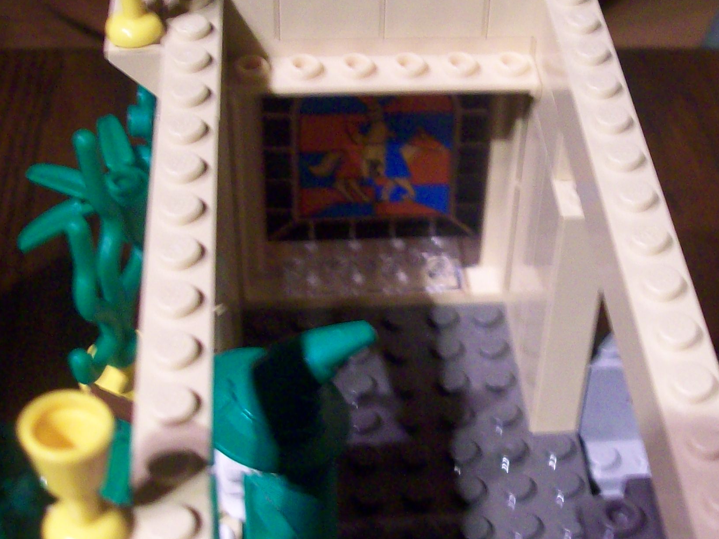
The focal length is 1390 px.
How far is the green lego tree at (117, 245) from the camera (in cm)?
23.3
